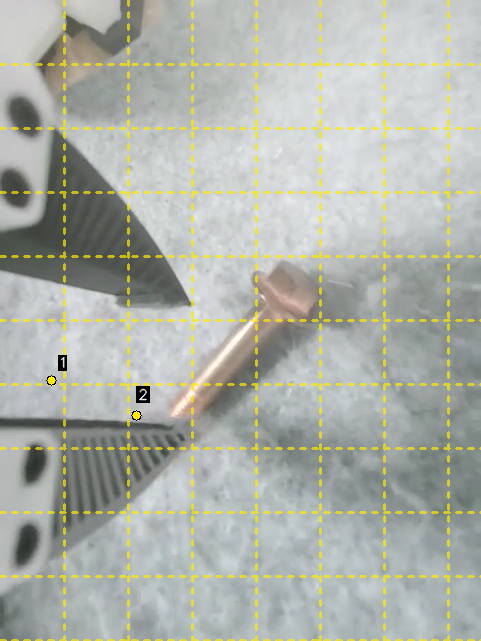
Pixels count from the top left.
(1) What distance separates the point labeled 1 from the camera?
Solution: 17.0 cm
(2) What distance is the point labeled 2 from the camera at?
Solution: 15.1 cm
